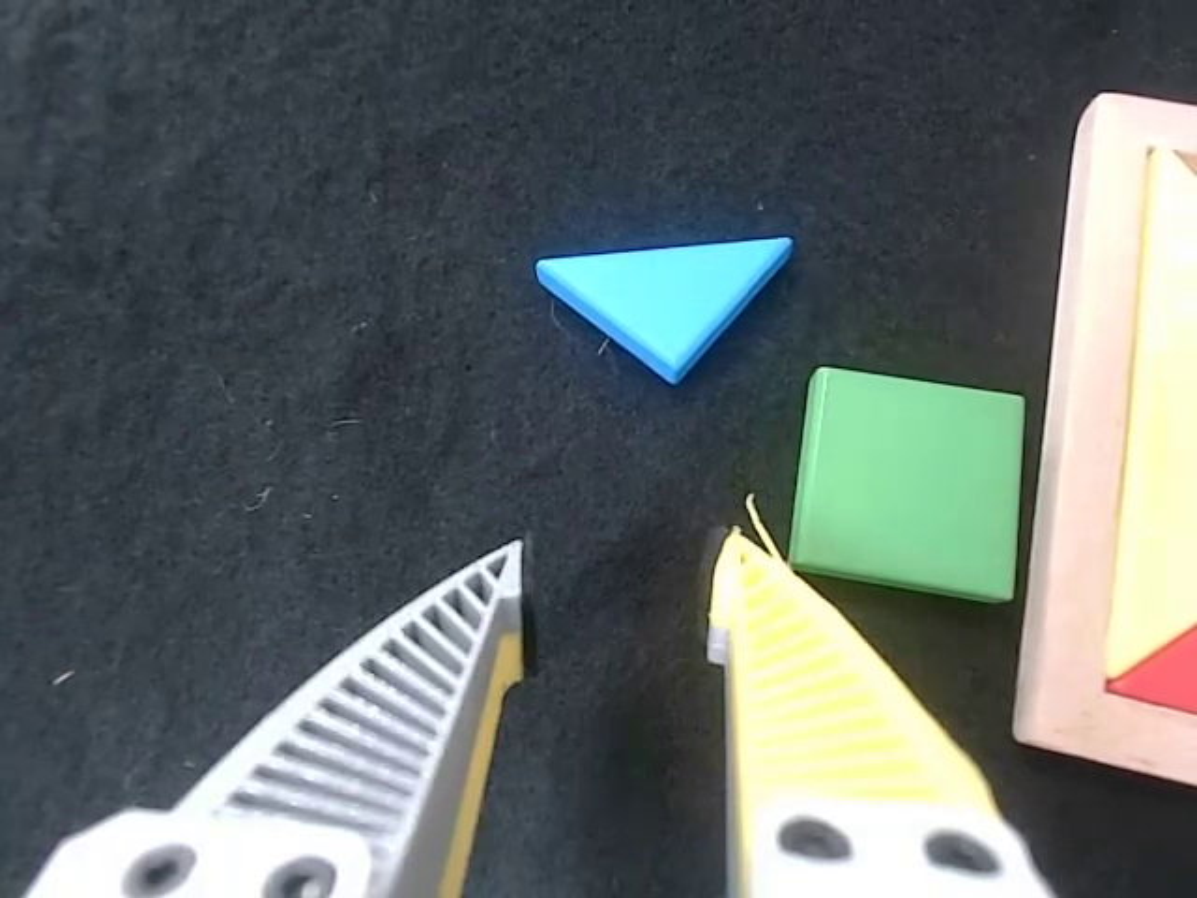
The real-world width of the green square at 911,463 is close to 3.5 centimetres.
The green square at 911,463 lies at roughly 14.2 centimetres from the camera.
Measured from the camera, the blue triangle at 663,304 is 15.6 centimetres away.
